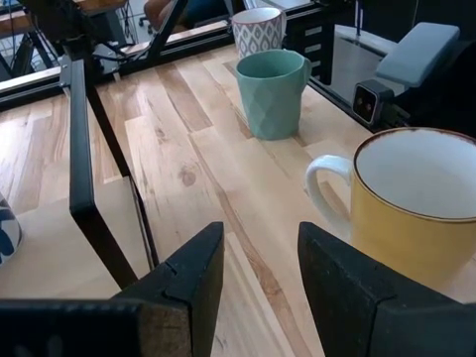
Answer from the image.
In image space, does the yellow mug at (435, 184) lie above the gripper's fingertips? yes
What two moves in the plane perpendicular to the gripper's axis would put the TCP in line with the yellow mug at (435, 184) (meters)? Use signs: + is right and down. +0.135, +0.026
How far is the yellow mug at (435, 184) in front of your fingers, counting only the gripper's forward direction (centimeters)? 12.1
